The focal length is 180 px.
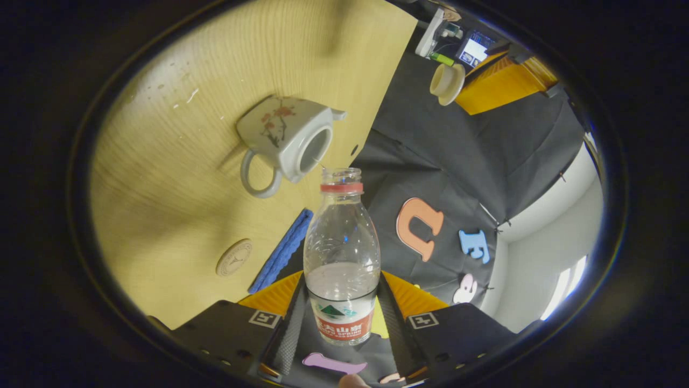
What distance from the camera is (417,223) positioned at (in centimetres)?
88.6

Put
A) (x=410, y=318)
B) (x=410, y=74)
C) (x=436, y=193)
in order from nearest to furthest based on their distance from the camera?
(x=410, y=318)
(x=410, y=74)
(x=436, y=193)

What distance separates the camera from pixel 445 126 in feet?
2.571

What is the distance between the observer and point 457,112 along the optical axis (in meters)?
0.748

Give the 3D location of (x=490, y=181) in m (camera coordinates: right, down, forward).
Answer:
(1.043, -0.138, 0.913)

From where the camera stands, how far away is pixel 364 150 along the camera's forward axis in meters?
1.002

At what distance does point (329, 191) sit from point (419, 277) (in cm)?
88.7

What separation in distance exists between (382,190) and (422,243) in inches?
15.63

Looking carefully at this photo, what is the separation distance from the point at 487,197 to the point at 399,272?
1.028 meters

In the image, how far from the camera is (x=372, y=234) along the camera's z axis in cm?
11.5

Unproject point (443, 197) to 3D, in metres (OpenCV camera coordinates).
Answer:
(0.660, -0.005, 1.033)

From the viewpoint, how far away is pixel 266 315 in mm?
62

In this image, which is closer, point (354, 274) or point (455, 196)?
point (354, 274)

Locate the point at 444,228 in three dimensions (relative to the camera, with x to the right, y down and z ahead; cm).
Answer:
(61.5, 21.6, 93.4)

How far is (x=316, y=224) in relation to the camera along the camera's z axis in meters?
0.114

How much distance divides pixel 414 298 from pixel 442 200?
1.110 metres

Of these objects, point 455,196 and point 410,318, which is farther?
point 455,196

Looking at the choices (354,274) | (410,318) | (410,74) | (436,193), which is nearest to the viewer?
(410,318)

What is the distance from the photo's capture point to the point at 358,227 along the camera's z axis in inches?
4.32

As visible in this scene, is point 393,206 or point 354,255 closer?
point 354,255

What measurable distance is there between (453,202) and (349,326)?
1222 millimetres

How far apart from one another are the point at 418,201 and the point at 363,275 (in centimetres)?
93.9

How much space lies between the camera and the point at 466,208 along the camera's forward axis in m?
1.085
